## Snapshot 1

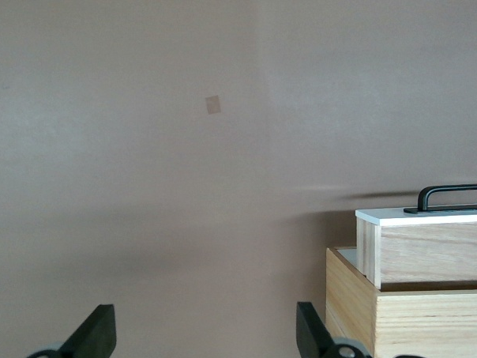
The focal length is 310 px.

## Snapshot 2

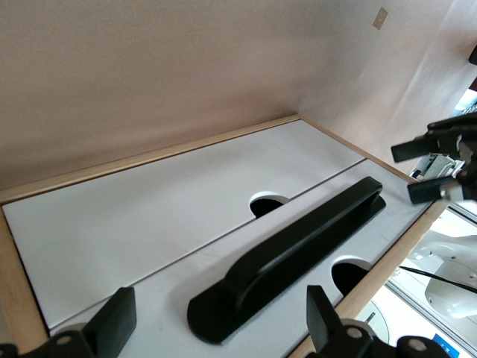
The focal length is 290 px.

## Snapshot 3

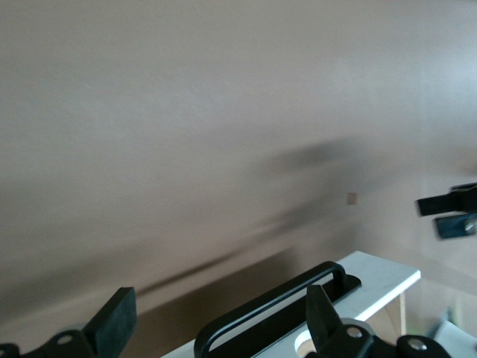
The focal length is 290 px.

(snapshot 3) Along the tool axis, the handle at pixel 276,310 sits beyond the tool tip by 12.9 centimetres.
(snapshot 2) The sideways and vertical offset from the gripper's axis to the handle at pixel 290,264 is 4.4 centimetres right and 0.5 centimetres up.
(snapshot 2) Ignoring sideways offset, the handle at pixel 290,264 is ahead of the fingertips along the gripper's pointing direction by 3.0 centimetres.
